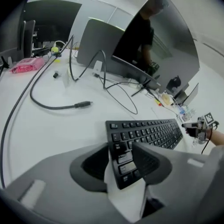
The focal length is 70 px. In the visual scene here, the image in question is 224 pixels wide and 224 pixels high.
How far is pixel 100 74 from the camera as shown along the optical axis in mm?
341

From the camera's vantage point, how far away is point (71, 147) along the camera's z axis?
4.84 inches

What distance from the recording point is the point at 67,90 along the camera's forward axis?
0.192 metres

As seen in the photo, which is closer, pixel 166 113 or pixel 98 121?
pixel 98 121

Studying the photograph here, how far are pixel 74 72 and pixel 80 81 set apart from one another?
94 mm

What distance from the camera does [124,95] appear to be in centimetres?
29.7

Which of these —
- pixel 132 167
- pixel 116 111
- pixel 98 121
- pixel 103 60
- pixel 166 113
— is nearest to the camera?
pixel 132 167

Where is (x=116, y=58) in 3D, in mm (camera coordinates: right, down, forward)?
(14, -206, 214)

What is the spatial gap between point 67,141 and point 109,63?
16.20 inches

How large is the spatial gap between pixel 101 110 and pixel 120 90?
0.166 metres

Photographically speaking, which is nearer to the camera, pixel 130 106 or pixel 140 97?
pixel 130 106

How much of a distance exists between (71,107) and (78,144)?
0.098 metres

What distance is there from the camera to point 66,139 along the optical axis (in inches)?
5.03

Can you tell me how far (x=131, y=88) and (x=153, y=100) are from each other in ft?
0.626

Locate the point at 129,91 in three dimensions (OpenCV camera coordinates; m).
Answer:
(0.094, -0.110, 0.336)

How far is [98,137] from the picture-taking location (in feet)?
0.510

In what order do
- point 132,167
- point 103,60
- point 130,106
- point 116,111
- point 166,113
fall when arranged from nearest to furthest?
point 132,167 → point 116,111 → point 130,106 → point 103,60 → point 166,113

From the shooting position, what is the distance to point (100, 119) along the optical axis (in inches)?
7.28

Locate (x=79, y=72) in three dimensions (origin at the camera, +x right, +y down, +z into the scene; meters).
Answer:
(-0.161, -0.184, 0.276)

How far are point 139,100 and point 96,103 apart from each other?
0.222 m

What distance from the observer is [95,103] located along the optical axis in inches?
8.26

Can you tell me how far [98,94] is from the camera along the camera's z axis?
23.5cm

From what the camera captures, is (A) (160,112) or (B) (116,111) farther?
(A) (160,112)
